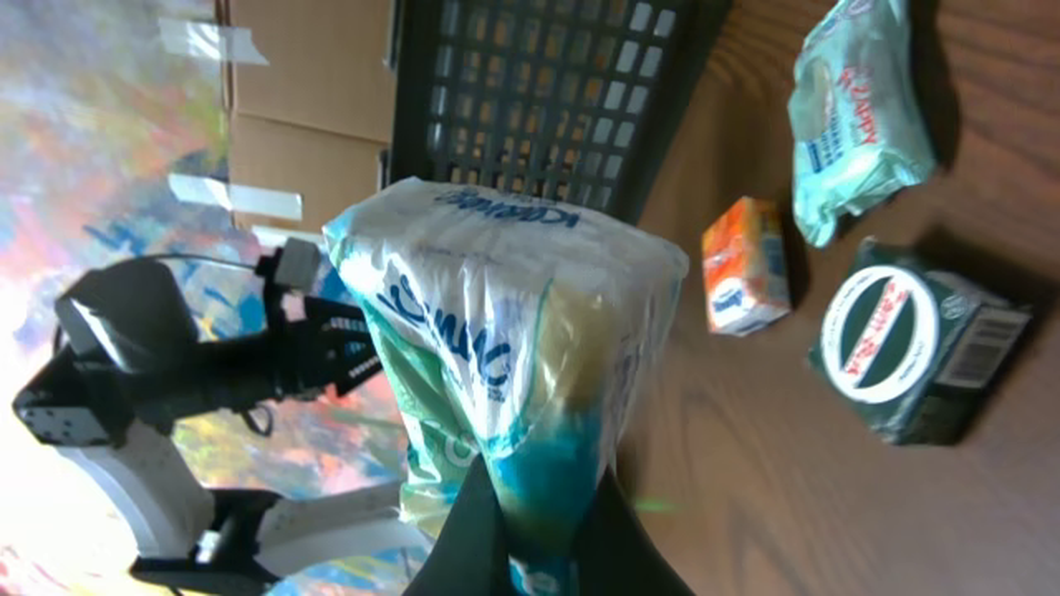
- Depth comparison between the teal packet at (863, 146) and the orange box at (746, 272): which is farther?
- The orange box.
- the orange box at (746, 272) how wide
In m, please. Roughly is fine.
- 0.05 meters.
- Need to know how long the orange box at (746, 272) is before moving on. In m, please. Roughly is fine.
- 0.08 meters.
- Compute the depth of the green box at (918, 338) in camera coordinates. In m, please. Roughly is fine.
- 0.20 meters.
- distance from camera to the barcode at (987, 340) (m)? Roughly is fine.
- 0.18 meters.
